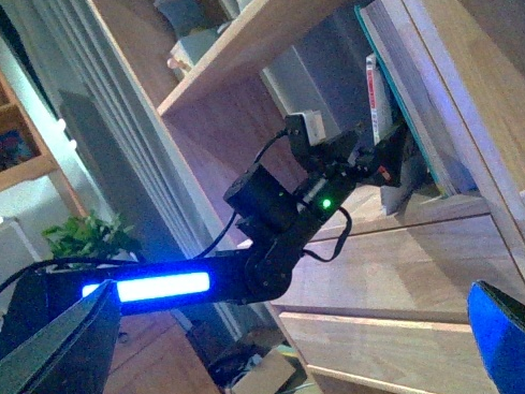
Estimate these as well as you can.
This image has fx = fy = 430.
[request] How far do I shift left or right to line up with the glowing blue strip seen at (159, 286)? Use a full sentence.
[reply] In the left-right direction, the glowing blue strip seen at (159, 286) is displaced from the claw by 10.0 centimetres left.
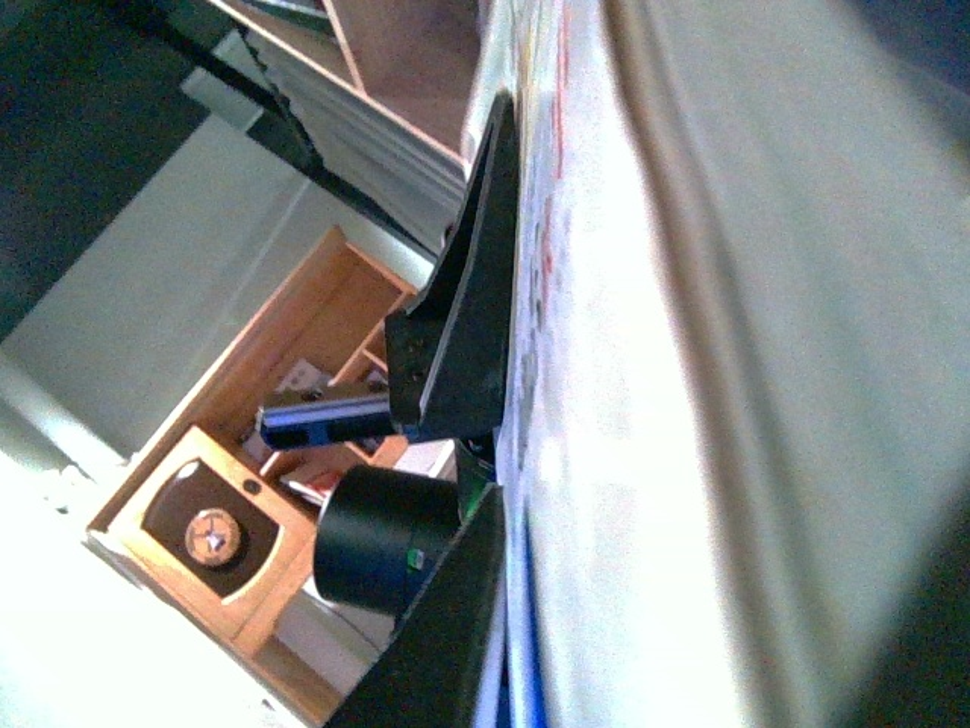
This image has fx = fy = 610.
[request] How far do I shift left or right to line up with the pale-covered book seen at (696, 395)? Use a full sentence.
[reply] In the left-right direction, the pale-covered book seen at (696, 395) is displaced from the claw by 1.4 centimetres right.
